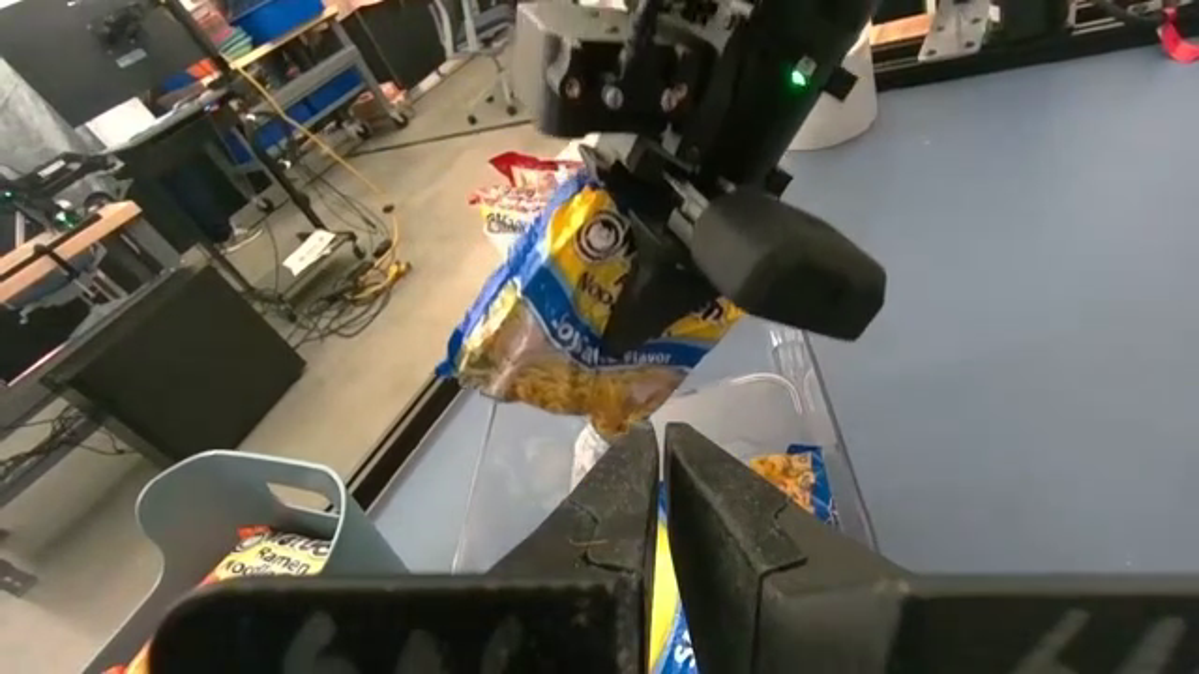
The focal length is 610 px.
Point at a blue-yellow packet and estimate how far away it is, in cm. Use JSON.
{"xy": [527, 354], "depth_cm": 26.0}
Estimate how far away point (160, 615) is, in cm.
33.3
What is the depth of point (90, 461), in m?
2.716
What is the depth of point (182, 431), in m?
2.147
